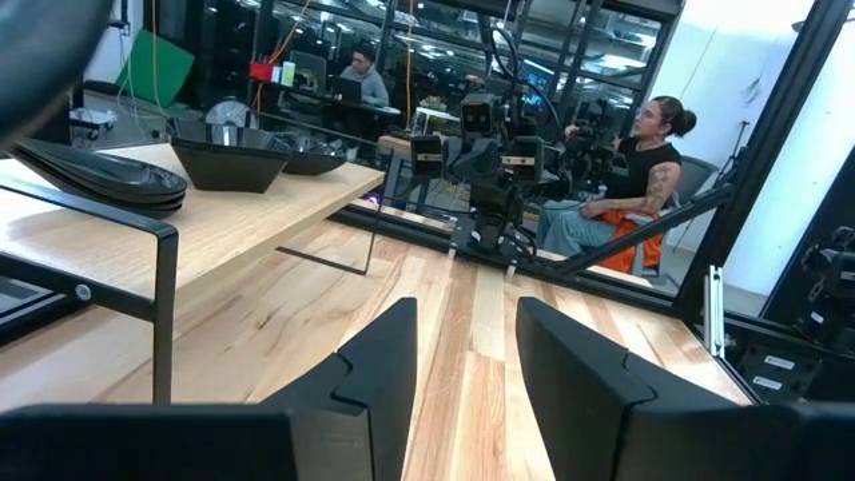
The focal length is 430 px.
My fingers reach the black plate seen at (x=128, y=175) once I move 19.0 cm to the left, 0.7 cm up and 15.6 cm forward.
